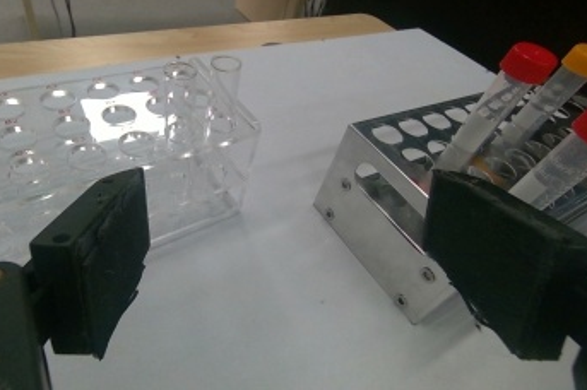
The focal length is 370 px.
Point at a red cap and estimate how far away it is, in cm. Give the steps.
Location: (529, 62)
Endpoints: (510, 50), (548, 76)
Size in the image = √((548 - 510)² + (76 - 50)²) = 46 px
Real size ≈ 2.1 cm
Distance from the camera = focal length · real size / size in the image = 370 · 2.1 / 46 = 16.9 cm
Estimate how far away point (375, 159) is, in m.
0.208
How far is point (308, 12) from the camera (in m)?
1.855
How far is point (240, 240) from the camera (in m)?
0.239
